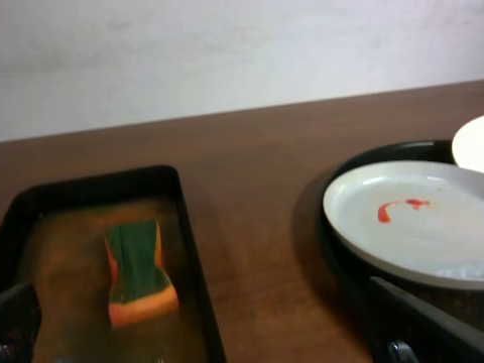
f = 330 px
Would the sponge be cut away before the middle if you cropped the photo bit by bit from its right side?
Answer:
no
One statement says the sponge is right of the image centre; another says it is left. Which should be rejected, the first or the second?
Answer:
the first
